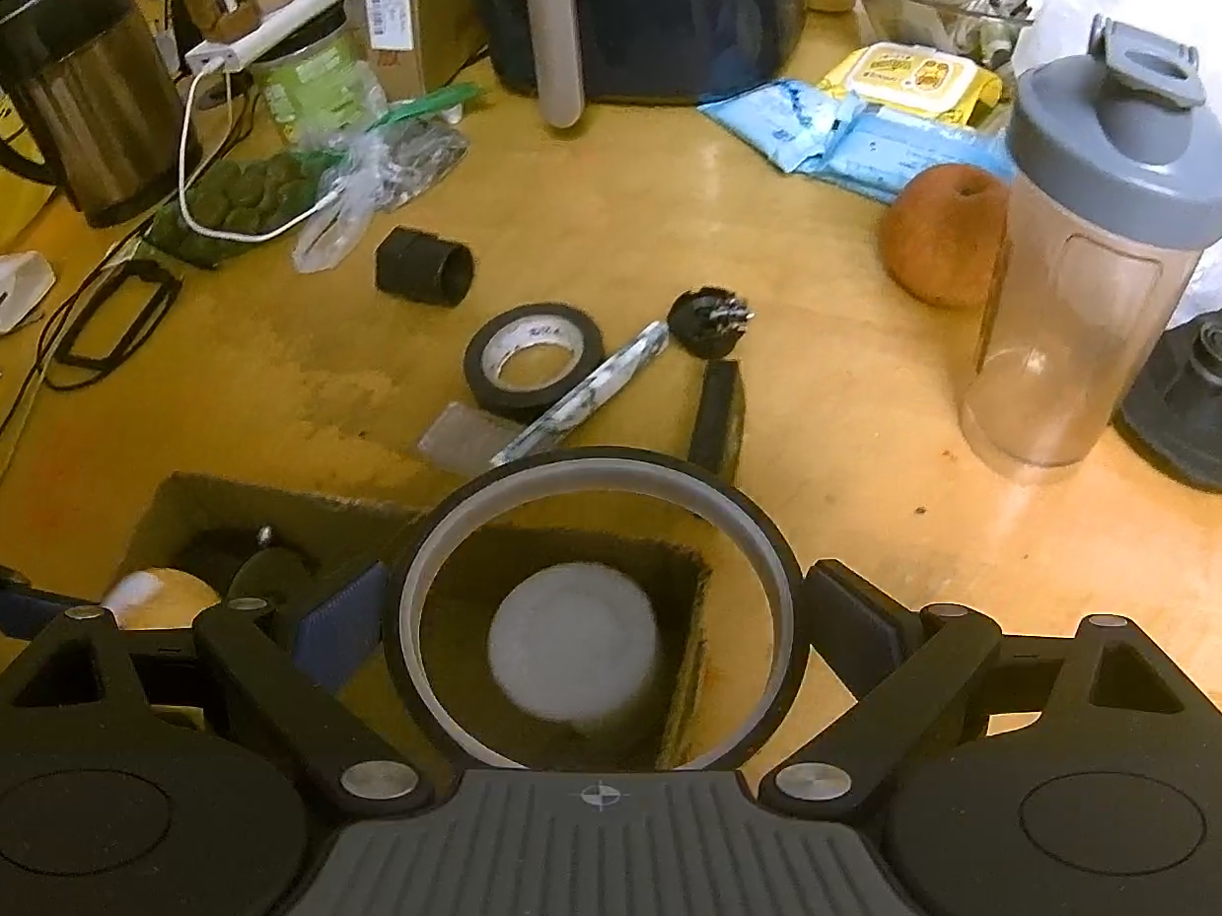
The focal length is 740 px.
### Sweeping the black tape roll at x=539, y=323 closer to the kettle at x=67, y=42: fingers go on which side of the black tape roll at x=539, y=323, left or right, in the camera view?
right

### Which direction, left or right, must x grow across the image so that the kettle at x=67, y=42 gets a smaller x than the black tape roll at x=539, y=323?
right

